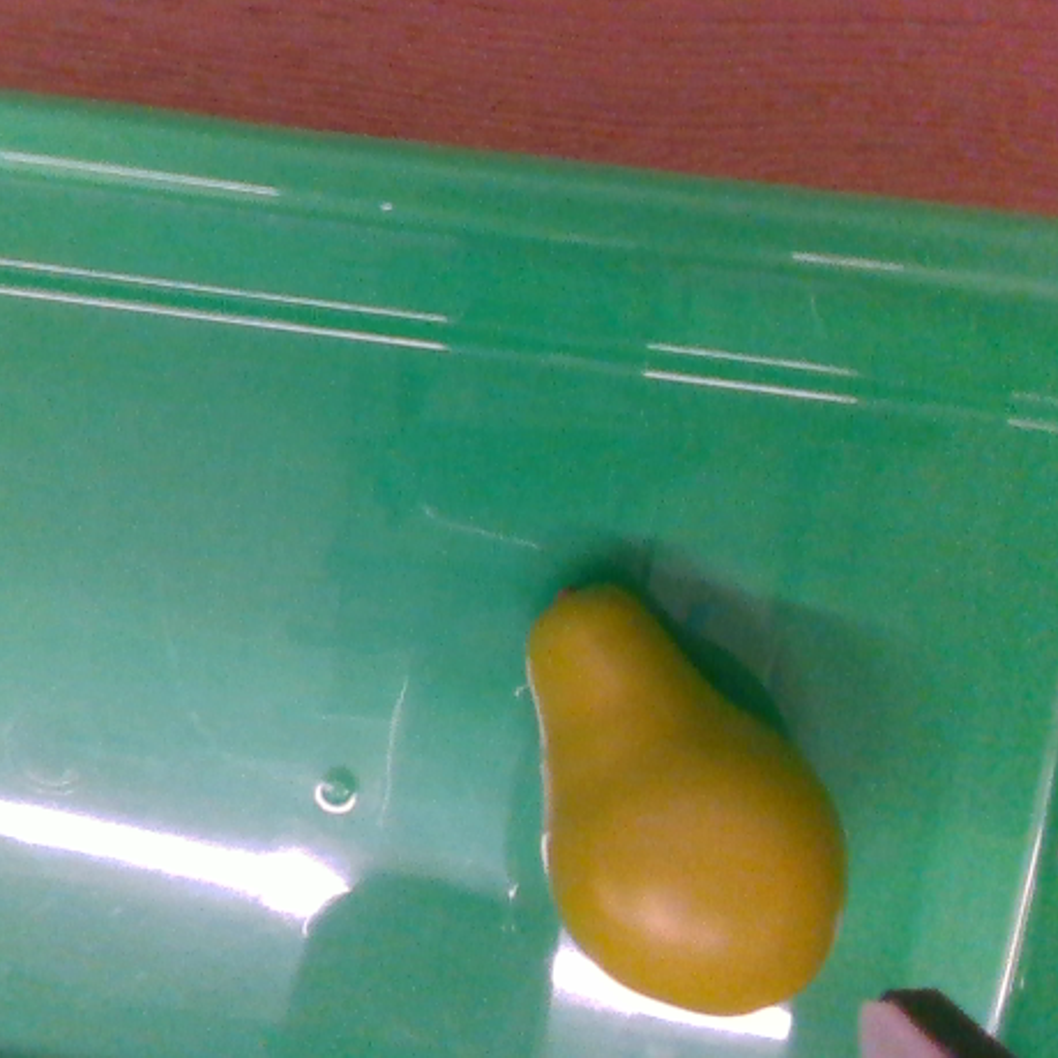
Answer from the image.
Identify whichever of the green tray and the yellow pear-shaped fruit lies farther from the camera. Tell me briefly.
The green tray is the more distant one.
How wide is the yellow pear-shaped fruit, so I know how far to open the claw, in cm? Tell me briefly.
It's about 8.1 centimeters across.
